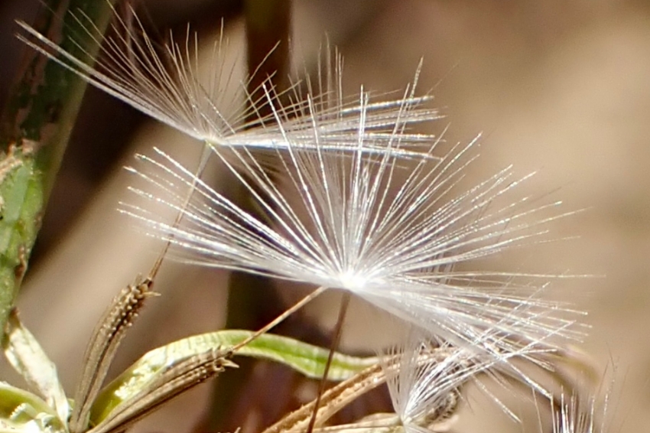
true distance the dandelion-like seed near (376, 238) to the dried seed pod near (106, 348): 7 mm.
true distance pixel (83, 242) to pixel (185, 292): 4 mm.
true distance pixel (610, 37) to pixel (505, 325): 15 mm.
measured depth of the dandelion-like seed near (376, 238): 31 mm.
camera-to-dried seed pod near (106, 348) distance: 30 mm.
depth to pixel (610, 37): 42 mm.
